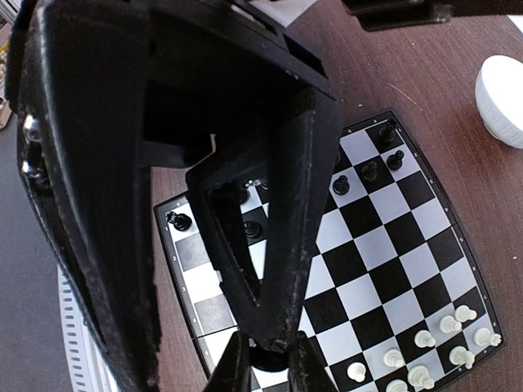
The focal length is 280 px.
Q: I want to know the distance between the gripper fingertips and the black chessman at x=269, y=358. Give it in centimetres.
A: 1.2
